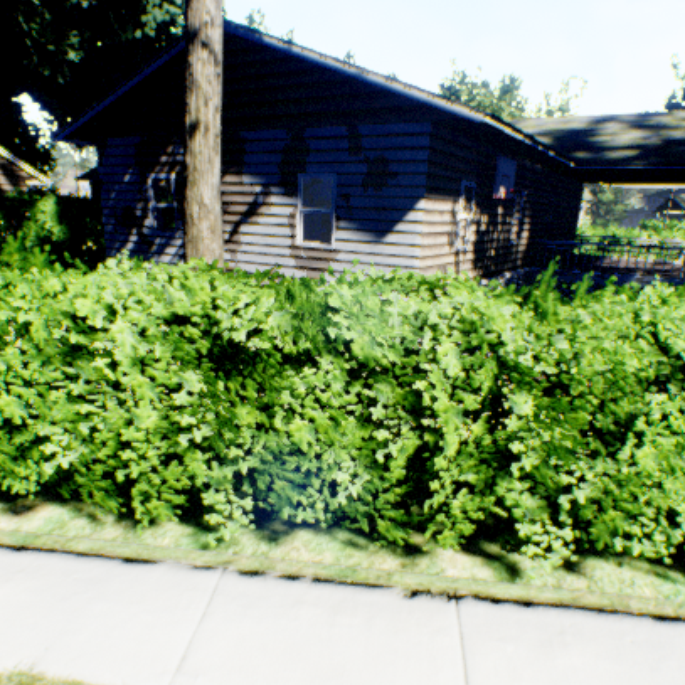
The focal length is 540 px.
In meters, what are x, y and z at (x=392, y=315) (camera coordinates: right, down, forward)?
(0.38, -0.19, 4.18)

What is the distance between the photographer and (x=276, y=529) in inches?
189

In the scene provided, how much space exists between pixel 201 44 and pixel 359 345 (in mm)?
7438

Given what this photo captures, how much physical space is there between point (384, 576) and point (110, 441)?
2534 mm

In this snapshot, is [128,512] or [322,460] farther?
[128,512]

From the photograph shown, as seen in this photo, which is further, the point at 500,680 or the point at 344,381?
the point at 344,381

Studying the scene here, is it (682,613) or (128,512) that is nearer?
(682,613)

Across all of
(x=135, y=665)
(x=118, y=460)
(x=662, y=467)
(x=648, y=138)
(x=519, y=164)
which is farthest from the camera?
(x=648, y=138)

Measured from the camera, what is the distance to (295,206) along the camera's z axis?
12803mm

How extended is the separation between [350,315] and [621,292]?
97.6 inches

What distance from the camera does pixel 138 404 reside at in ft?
14.7

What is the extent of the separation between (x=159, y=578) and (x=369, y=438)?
1.95m

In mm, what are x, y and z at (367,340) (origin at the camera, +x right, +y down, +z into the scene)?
(184, 4, 4035)

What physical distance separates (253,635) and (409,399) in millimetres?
2022

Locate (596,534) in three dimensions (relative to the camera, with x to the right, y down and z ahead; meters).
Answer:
(2.02, 1.54, 4.21)

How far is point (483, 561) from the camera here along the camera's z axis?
448 centimetres

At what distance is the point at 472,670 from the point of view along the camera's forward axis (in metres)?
3.21

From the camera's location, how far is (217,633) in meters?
3.41

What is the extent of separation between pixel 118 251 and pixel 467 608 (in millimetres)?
15333

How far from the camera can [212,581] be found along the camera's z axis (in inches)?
154

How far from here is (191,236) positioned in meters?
9.73

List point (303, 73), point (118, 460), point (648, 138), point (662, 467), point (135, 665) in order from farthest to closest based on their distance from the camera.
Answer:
point (648, 138) → point (303, 73) → point (118, 460) → point (662, 467) → point (135, 665)

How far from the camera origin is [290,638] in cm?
340
